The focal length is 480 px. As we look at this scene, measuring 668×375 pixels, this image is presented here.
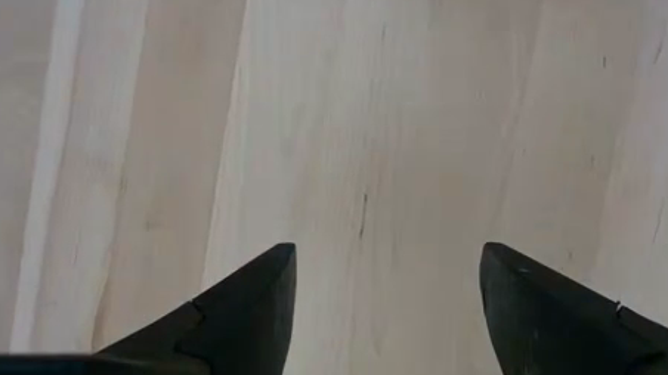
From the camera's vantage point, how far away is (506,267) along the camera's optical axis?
0.09m

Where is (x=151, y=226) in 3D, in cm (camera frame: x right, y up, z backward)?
(-9.2, -2.0, -24.3)

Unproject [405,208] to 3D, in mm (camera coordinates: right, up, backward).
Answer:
(35, -10, -233)

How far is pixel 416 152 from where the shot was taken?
0.758 feet

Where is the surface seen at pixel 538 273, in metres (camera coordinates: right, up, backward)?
(0.037, -0.016, -0.086)

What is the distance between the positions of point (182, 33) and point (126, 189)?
0.272 feet

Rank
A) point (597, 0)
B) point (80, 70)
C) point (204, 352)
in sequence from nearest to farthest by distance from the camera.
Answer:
point (204, 352)
point (597, 0)
point (80, 70)

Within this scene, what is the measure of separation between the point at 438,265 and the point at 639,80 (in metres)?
0.13

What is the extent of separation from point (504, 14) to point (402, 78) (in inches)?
2.25

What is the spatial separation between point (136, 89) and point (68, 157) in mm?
49

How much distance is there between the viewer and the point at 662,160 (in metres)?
0.22

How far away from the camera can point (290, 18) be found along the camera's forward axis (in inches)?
9.14

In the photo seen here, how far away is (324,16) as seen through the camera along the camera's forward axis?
0.23m

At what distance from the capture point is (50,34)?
9.49 inches

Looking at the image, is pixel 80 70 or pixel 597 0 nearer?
pixel 597 0

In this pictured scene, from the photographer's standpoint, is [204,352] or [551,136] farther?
[551,136]

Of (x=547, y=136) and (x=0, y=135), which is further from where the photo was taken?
(x=0, y=135)

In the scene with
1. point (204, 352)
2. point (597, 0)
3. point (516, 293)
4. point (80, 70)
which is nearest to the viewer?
point (204, 352)

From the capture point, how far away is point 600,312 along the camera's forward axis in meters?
0.07

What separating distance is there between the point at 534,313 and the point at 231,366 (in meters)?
0.05

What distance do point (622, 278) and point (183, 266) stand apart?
0.22 m

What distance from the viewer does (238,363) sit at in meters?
0.07

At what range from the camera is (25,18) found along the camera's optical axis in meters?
0.24
